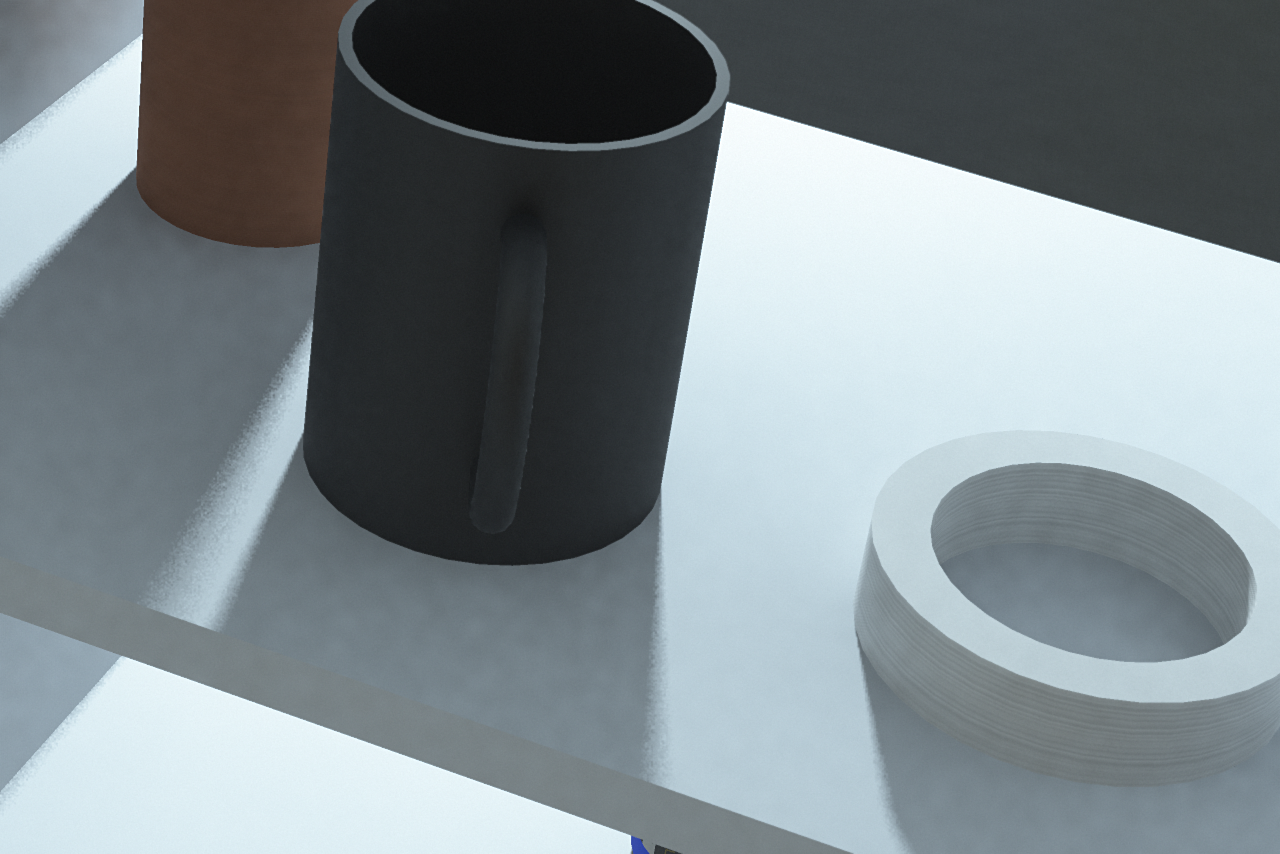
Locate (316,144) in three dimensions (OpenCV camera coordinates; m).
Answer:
(-0.085, -0.074, 0.764)

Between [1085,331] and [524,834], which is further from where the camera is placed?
[524,834]

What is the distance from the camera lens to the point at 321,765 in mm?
974

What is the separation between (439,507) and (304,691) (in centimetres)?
5.5

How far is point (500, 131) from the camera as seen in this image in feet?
2.31

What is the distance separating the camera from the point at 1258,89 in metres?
3.03

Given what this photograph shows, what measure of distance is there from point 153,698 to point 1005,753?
0.43 m

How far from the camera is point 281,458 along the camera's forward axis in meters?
0.70

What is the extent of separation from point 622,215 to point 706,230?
19.0 cm

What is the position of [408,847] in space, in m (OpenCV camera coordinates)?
(-0.075, 0.137, 0.946)

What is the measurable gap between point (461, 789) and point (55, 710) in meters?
0.14

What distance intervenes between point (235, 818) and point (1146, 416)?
13.63 inches

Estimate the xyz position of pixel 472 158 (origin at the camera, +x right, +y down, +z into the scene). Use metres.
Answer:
(-0.036, -0.057, 0.615)

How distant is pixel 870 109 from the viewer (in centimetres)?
286.8

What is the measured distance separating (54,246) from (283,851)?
0.26m

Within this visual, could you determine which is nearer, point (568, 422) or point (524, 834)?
point (568, 422)

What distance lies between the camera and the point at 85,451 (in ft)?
2.26

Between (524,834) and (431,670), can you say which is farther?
(524,834)

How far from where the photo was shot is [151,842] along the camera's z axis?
0.93 m

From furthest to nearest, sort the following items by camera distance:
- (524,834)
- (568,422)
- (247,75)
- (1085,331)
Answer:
(524,834)
(1085,331)
(247,75)
(568,422)

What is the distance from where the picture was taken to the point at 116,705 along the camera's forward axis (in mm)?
985

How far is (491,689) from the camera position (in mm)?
636

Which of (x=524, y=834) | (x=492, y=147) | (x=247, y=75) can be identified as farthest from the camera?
(x=524, y=834)
